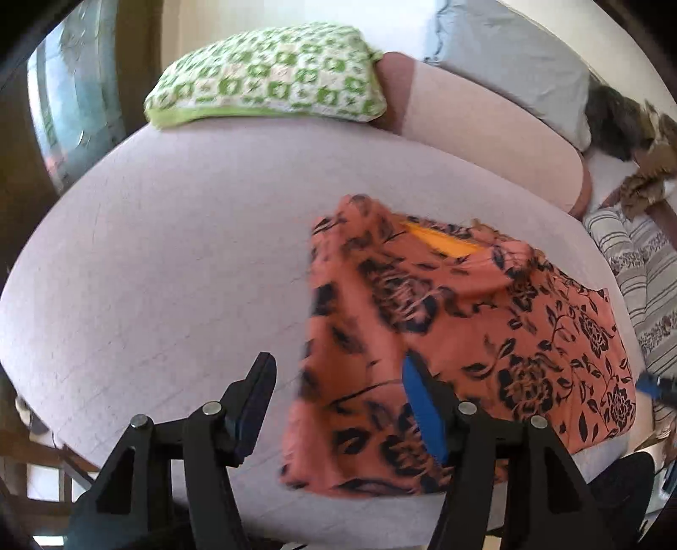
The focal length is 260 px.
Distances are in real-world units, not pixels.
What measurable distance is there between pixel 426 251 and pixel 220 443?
9.46 inches

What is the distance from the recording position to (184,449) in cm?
5.2

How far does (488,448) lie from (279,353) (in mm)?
167

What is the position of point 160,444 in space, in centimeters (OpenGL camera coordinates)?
(-5.5, -4.8, -5.7)

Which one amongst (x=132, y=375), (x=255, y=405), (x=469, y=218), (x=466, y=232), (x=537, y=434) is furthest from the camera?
(x=469, y=218)

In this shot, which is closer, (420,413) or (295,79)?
(420,413)

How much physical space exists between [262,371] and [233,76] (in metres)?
0.497

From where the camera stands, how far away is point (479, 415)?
6.9 centimetres

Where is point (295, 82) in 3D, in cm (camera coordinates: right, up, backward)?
(-7.6, 37.0, -35.7)

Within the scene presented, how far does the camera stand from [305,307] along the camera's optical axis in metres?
0.225

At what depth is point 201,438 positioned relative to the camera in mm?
59

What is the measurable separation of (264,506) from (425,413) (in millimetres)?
133

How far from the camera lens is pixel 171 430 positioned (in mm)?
63

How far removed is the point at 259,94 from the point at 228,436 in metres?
0.495

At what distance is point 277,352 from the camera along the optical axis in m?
0.196

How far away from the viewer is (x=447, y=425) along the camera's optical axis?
2.69 inches

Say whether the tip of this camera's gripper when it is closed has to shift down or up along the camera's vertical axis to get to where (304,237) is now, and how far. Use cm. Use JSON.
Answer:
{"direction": "up", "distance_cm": 9.0}

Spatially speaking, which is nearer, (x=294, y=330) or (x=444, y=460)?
(x=444, y=460)

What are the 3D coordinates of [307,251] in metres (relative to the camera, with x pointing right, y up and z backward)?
(-0.031, 0.039, -0.269)

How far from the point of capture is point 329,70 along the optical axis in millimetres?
361

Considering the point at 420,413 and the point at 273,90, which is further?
the point at 273,90

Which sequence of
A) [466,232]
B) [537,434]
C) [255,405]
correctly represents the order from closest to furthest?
[537,434] < [255,405] < [466,232]

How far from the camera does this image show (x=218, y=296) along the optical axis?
212 millimetres

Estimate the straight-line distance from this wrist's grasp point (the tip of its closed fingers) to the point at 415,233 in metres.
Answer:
0.181

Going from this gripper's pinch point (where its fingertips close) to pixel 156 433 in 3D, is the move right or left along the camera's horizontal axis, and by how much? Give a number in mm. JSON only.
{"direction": "left", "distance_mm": 58}

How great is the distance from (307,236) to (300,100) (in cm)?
30.1

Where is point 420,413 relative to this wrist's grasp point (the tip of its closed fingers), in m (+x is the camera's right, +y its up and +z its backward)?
(0.031, -0.011, 0.045)
